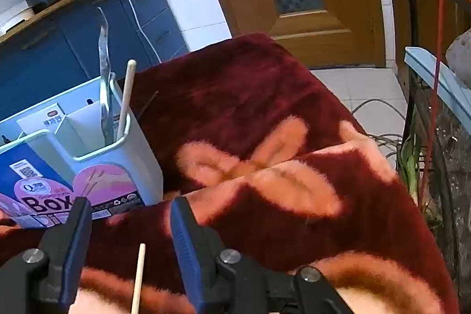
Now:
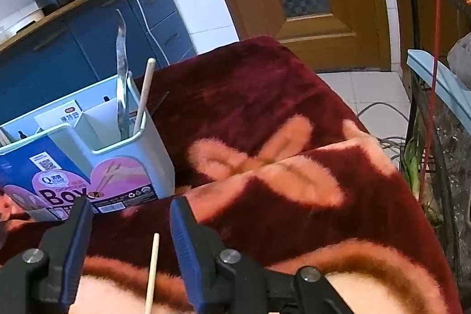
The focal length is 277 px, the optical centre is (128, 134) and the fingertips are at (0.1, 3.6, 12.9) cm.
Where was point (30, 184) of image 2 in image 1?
[13, 191]
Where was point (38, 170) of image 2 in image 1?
[19, 178]
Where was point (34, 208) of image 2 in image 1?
[18, 215]
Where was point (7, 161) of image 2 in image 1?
out of view
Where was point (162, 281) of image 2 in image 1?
[148, 295]
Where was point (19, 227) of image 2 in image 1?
[6, 233]
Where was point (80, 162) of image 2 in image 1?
[62, 169]
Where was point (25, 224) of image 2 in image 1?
[11, 230]
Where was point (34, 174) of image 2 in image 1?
[16, 181]
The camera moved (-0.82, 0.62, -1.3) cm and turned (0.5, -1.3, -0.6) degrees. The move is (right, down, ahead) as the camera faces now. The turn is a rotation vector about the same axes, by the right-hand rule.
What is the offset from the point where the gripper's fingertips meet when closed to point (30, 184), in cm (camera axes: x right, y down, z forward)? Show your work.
Same point in image 1: (13, 191)
Lens distortion: too large to triangulate
Depth ≈ 26.0 cm
Right of the camera ≈ -9.7 cm
Down from the camera ≈ 5.0 cm
Offset = (right, down, depth) − fingertips = (-9.7, 5.0, 26.0) − (0.1, 3.6, 12.9) = (-9.8, 1.4, 13.1) cm
Is that point where the fingertips would close? no
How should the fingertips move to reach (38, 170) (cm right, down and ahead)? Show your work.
Same point in image 1: (19, 178)
Lens distortion: too large to triangulate
Depth ≈ 24.4 cm
Right of the camera ≈ -8.3 cm
Down from the camera ≈ 3.4 cm
Offset = (right, down, depth) − fingertips = (-8.3, 3.4, 24.4) − (0.1, 3.6, 12.9) = (-8.4, -0.2, 11.5) cm
Is that point where the fingertips would close? no
